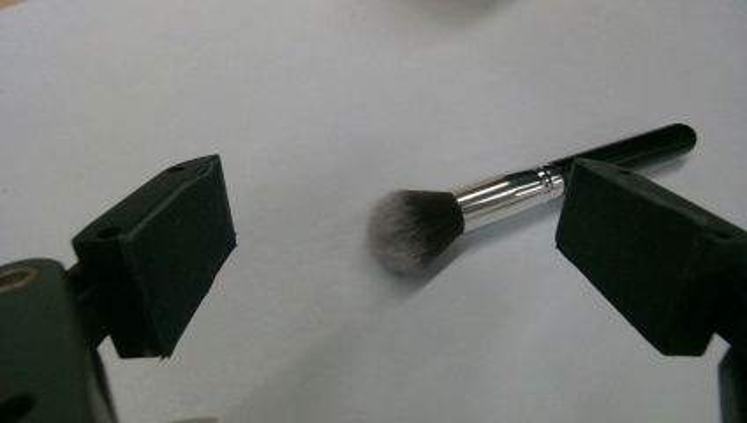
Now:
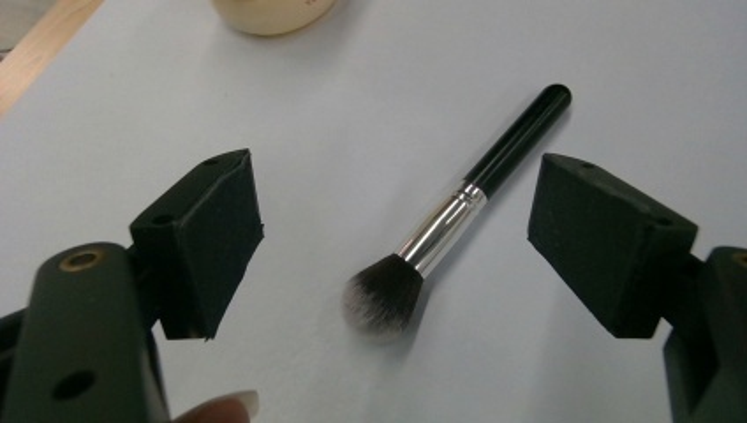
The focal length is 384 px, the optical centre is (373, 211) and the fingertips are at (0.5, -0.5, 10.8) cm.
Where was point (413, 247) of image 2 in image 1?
[467, 194]
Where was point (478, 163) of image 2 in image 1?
[565, 157]
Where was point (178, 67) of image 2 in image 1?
out of view
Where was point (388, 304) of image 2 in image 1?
[421, 225]
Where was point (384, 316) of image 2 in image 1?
[412, 235]
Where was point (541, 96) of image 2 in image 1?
[663, 126]
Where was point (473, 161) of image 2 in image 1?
[561, 156]
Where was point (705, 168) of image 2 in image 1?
out of view
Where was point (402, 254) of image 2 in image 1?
[455, 195]
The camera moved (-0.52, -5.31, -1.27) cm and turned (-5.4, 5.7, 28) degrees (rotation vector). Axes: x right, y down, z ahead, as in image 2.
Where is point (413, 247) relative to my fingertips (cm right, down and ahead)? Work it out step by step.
Same point in image 1: (467, 194)
Lens distortion: small
With the camera's turn undone = (467, 194) rotated by (5.4, -5.7, -28) degrees = (402, 126)
Shift in y = 126 - 247 = -121 px
Pixels from centre = 126 - 211 = -85 px
Depth = (focal length * move down - pixels from centre * move ahead) / shift = (384 * (-5.31) - (-85) * (-1.27)) / (-121) = (-2039.04 - 107.95) / (-121) = -2146.99 / (-121) = 17.7 cm
Right of the camera = (x - centre x) * depth / focal length = (413 - 373) * 17.7 / 384 = 1.8 cm
Down from the camera = (y - centre y) * depth / focal length = (247 - 211) * 17.7 / 384 = 1.7 cm
From the fingertips = (right, down, depth) - fingertips = (1.8, 1.7, 17.7) - (0.5, -0.5, 10.8) = (1.3, 2.2, 6.9) cm
Is that point where the fingertips would close? no
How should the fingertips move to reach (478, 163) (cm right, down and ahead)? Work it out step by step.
Same point in image 1: (565, 157)
Lens distortion: small
With the camera's turn undone = (565, 157) rotated by (5.4, -5.7, -28) degrees = (470, 49)
Shift in y = 49 - 163 = -114 px
Pixels from centre = 49 - 211 = -162 px
Depth = (focal length * move down - pixels from centre * move ahead) / shift = (384 * (-5.31) - (-162) * (-1.27)) / (-114) = (-2039.04 - 205.74) / (-114) = -2244.78 / (-114) = 19.7 cm
Right of the camera = (x - centre x) * depth / focal length = (478 - 373) * 19.7 / 384 = 5.4 cm
Down from the camera = (y - centre y) * depth / focal length = (163 - 211) * 19.7 / 384 = -2.5 cm
From the fingertips = (right, down, depth) - fingertips = (5.4, -2.5, 19.7) - (0.5, -0.5, 10.8) = (4.9, -2.0, 8.9) cm
Is that point where the fingertips would close? no
